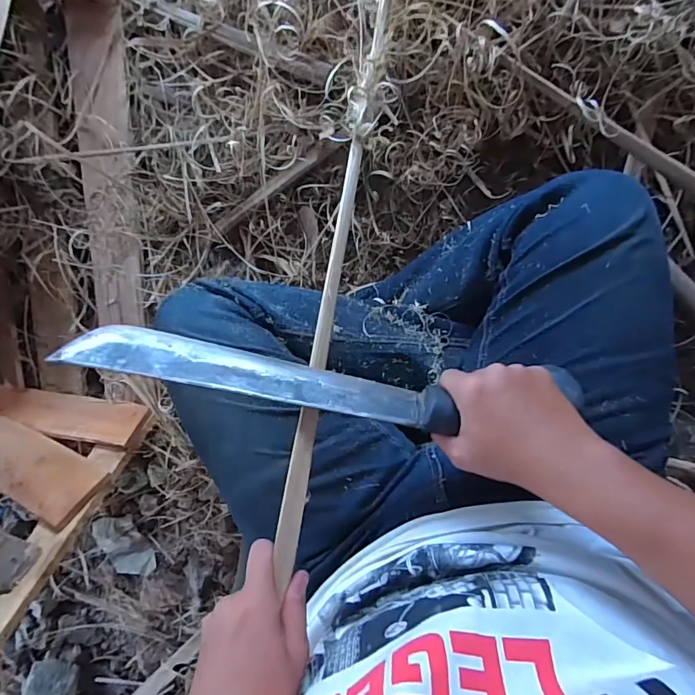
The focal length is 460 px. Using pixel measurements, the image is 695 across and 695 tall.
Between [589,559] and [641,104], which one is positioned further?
[641,104]

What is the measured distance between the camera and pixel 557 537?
366 mm

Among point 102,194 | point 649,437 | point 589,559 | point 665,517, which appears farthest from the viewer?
point 102,194

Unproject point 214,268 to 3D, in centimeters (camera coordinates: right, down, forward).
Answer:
(-19.6, -11.6, 67.7)

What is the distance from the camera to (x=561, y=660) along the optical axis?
268 millimetres

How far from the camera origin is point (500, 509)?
392 mm

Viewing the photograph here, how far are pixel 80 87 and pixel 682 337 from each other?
34.03 inches

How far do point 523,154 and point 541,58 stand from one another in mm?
105

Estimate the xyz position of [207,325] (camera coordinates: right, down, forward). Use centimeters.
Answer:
(-13.9, -2.2, 45.7)

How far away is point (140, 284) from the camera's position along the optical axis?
0.651 m

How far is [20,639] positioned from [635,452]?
95.4 cm

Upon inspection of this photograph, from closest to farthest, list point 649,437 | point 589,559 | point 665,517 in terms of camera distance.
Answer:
point 665,517 → point 589,559 → point 649,437

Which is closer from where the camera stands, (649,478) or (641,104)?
(649,478)

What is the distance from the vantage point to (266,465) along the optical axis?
0.449 metres

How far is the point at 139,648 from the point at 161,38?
902 mm

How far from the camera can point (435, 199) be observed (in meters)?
0.615

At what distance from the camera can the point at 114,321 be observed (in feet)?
2.183

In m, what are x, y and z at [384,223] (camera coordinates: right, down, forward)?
(0.052, -0.174, 0.644)

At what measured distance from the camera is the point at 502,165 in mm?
609

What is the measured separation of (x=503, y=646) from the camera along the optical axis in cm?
27.3

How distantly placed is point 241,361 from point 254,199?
1.168ft

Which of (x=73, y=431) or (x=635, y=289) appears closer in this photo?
(x=635, y=289)
